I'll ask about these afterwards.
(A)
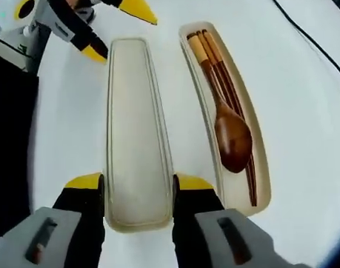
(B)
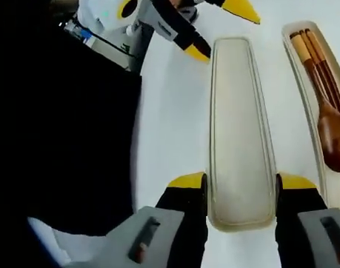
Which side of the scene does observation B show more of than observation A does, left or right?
left
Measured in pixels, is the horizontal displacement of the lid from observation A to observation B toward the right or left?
right
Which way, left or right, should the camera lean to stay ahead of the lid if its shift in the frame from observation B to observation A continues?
left
